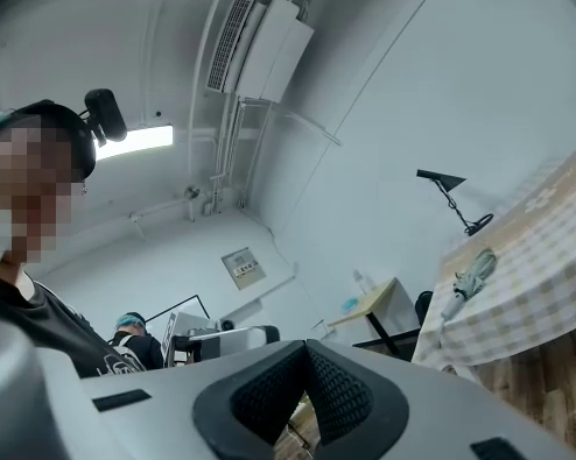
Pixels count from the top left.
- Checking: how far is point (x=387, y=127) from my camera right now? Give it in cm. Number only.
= 123.9
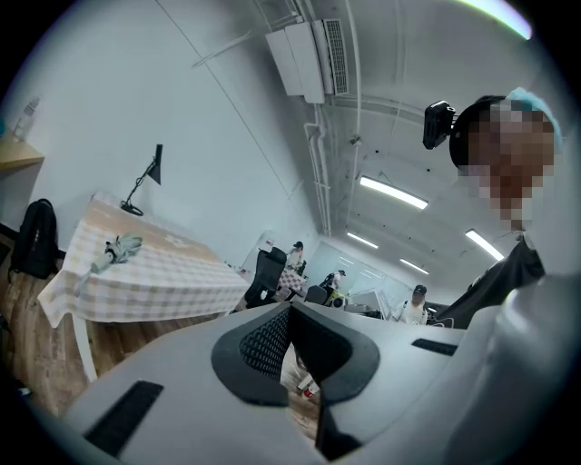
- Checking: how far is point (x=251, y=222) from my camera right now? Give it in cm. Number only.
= 222.3
